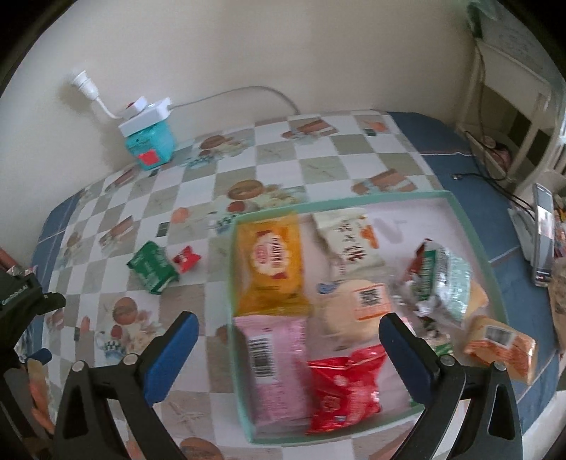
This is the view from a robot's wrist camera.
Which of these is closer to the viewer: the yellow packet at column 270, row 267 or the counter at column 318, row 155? The yellow packet.
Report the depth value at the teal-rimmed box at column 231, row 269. 21.1 cm.
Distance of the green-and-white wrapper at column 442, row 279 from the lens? 15.0 cm.
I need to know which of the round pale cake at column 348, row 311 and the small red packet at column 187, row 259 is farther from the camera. The small red packet.
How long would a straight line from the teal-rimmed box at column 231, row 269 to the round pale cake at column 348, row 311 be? 11.8 cm.
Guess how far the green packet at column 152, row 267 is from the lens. 22.4 cm.
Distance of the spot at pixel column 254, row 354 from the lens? 15.8 cm.
